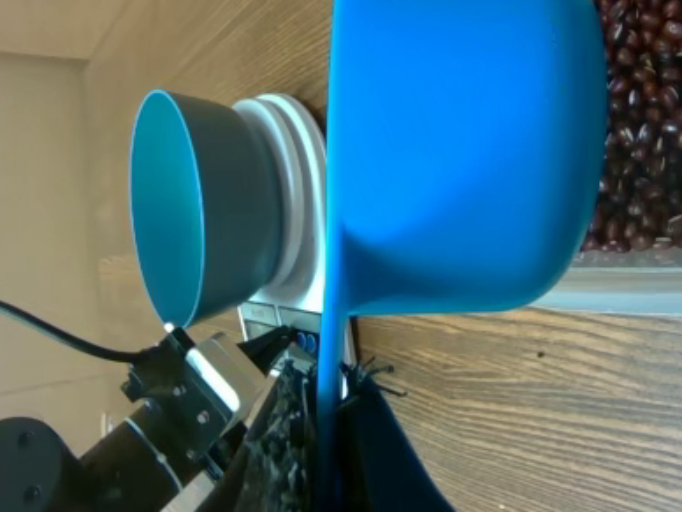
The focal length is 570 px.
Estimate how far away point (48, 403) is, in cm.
106.6
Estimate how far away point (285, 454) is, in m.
0.064
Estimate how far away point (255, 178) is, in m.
0.356
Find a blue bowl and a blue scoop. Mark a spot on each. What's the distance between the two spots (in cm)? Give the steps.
Blue bowl: at (208, 204), depth ≈ 32.7 cm
Blue scoop: at (470, 108), depth ≈ 9.4 cm
Offset in the image plane ≈ 10.0 cm
Depth offset = 32.7 - 9.4 = 23.3 cm
Total distance = sqrt(offset in the image plane^2 + depth offset^2) = sqrt(10.0^2 + 23.3^2) = 25.4 cm
